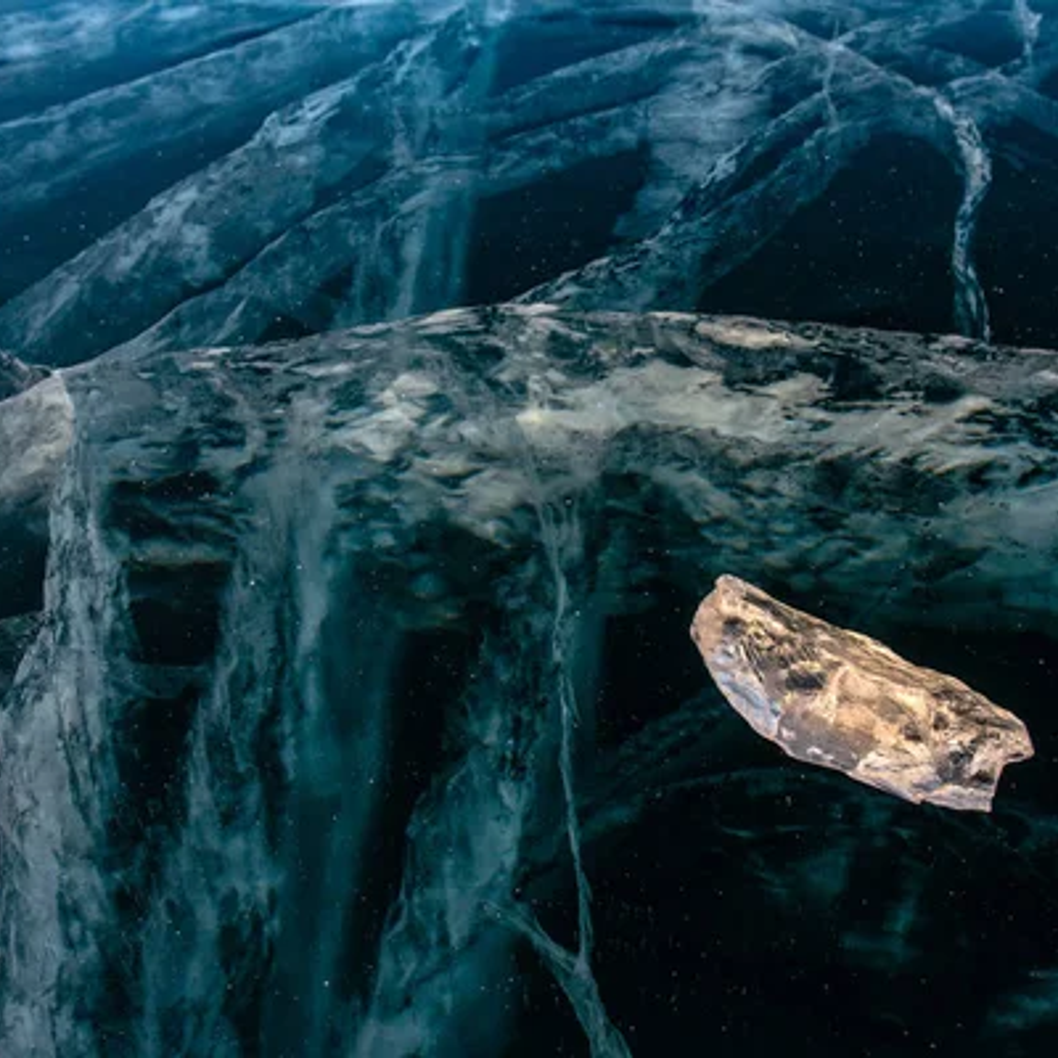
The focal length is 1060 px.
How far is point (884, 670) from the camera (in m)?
0.63
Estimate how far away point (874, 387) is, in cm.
76.4
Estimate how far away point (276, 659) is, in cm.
67.6
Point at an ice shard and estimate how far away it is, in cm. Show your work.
Pixel: (855, 702)
Edges: (694, 622), (1001, 773)
Span in the image = sqrt((1001 - 694)^2 + (773 - 622)^2) = 342 px
Real span ≈ 20.0 cm
Depth = focal length * real span / span in the image = 1060 * 20.0 / 342 = 62.0 cm
